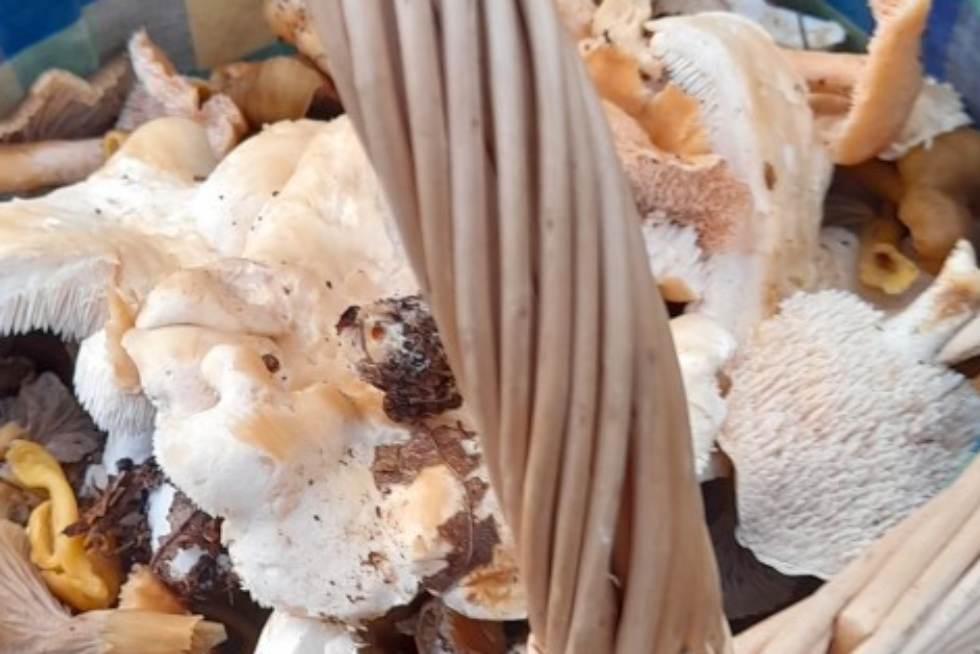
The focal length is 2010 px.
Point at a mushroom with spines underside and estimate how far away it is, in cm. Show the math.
Pixel: (852, 415)
Endpoints: (745, 544), (976, 267)
Apparent span = √((976 - 745)² + (544 - 267)²) = 361 px
Real span ≈ 7.9 cm
Distance from the camera = focal length · real span / apparent span = 2010 · 7.9 / 361 = 44.0 cm
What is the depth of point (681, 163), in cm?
45.6
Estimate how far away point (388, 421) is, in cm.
45.1
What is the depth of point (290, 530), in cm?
43.2
